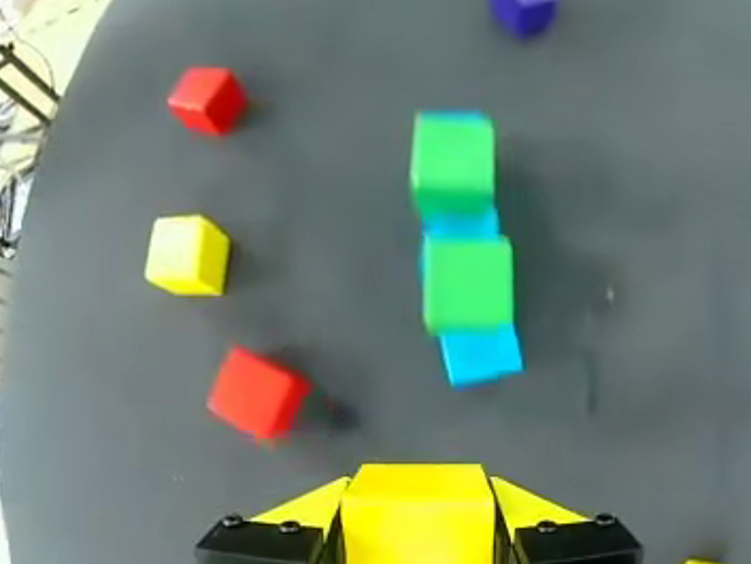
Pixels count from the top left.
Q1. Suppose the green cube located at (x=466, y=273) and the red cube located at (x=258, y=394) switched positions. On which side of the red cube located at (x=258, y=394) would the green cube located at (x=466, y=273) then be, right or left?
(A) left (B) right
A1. A

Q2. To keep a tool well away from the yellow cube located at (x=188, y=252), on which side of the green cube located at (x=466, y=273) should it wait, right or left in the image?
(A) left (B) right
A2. B

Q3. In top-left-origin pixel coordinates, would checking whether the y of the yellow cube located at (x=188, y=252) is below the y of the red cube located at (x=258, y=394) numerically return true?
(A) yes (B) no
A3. A

